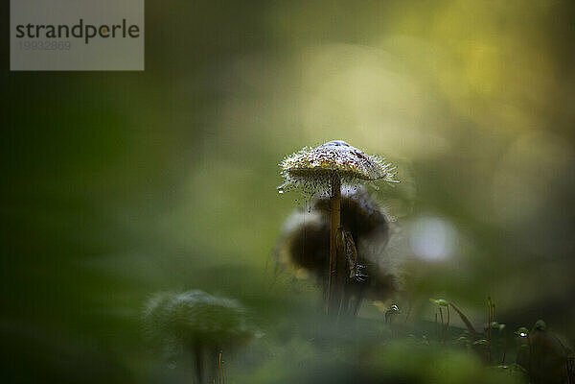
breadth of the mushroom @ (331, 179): 2 centimeters
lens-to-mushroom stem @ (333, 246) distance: 12 centimeters
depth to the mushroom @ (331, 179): 12 centimeters
